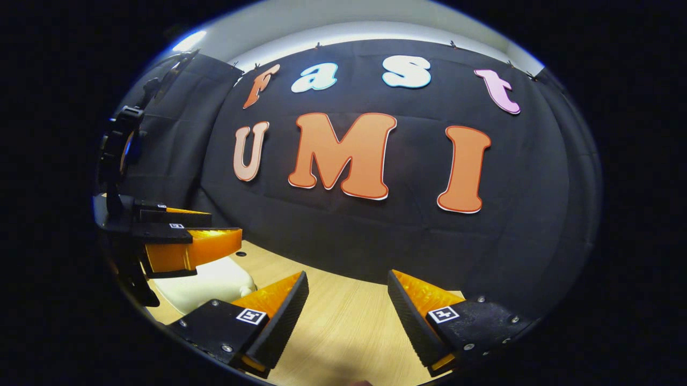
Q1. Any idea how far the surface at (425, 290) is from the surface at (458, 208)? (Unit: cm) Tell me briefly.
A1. 45.4 cm or so.

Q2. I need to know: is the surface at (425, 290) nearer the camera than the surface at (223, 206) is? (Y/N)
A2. Y

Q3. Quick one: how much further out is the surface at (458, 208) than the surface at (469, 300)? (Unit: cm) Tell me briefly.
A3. About 38.4 cm further away.

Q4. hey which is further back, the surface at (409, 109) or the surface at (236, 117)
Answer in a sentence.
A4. I'd go with the surface at (236, 117).

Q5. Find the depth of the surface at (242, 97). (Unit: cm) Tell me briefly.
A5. 74.7 cm from the camera.

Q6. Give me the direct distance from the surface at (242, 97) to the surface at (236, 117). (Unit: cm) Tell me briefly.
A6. Around 17.5 cm, point to point.

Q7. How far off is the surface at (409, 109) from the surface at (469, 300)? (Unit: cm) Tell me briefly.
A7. ~58.7 cm

